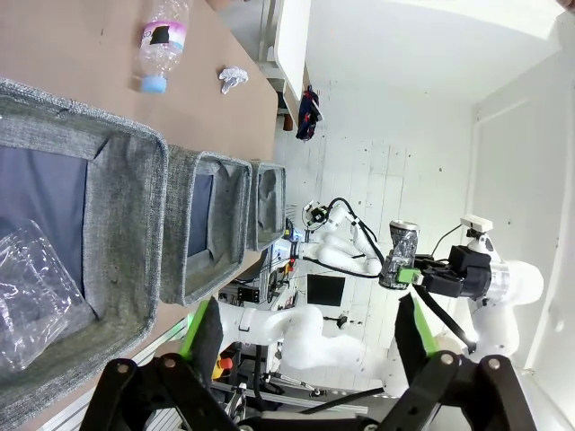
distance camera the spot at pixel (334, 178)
3.84 m

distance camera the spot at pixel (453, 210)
3.64 m

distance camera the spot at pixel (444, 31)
2.03 m

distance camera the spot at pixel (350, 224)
2.30 m

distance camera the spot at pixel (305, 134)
2.71 m

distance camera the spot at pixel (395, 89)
3.65 m

